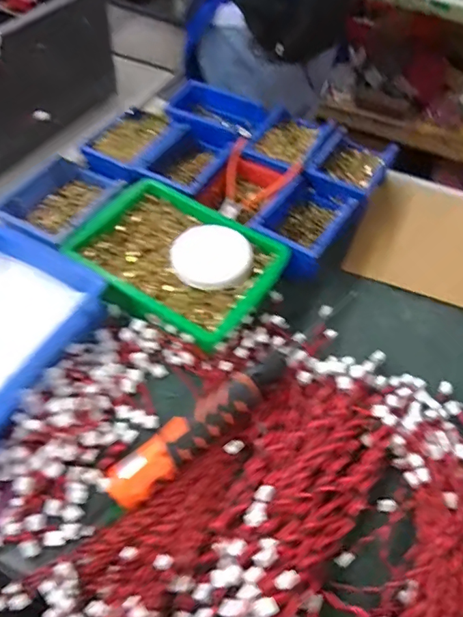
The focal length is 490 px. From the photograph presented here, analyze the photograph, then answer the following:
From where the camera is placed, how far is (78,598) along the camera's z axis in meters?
0.443

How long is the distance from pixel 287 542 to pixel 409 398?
0.761 ft

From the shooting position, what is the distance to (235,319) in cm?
57.2

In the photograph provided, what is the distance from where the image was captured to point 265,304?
26.59 inches

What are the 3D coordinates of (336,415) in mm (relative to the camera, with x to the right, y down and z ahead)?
(117, 119, 546)

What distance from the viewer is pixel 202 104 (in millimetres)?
865

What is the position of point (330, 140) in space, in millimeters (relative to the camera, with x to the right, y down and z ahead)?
(157, -266, 778)

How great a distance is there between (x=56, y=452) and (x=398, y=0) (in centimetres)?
151.8

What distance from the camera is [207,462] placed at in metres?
0.516

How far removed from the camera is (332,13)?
99.6 cm

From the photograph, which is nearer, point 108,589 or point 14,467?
point 108,589

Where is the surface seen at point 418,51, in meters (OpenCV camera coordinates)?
(0.644, -0.887, 1.691)

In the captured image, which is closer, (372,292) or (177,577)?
(177,577)

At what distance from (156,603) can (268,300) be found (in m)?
0.381

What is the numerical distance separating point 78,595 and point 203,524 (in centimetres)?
12.7

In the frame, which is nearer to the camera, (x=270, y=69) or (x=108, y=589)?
(x=108, y=589)

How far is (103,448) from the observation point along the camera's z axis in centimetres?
53.2

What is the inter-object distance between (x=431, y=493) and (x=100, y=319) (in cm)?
43.5

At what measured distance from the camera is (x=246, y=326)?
0.591 metres

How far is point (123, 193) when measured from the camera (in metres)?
0.683

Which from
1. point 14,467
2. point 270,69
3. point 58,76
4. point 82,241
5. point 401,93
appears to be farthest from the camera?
point 401,93

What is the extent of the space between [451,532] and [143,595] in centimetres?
29.1

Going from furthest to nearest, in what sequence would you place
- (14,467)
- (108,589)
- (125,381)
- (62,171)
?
(62,171)
(125,381)
(14,467)
(108,589)
